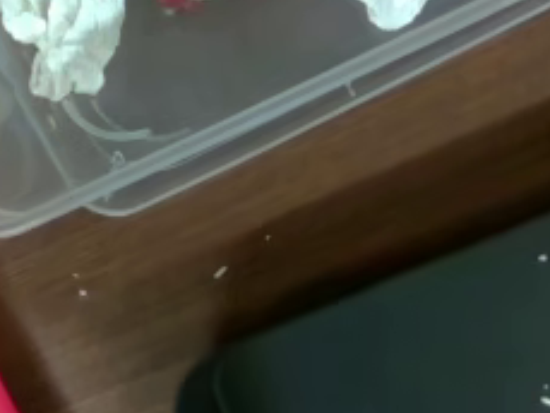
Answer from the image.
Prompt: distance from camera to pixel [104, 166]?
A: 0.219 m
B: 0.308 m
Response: B

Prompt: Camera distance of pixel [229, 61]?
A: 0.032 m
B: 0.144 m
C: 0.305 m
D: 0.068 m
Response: C

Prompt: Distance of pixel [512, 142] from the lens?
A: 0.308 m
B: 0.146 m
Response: A

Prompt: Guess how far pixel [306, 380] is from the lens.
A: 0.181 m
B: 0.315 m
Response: B

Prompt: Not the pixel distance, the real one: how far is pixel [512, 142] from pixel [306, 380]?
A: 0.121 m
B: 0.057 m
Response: A

